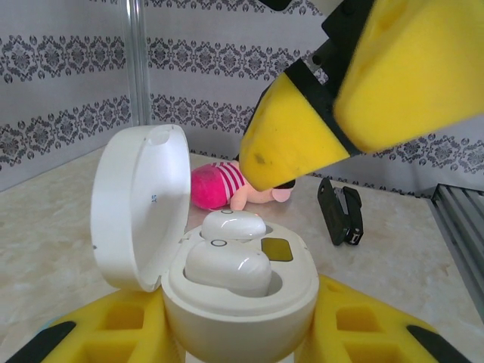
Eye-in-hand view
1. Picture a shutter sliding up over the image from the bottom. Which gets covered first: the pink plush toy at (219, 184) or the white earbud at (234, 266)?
The white earbud.
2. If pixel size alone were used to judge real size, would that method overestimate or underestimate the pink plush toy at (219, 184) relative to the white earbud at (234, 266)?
Underestimate.
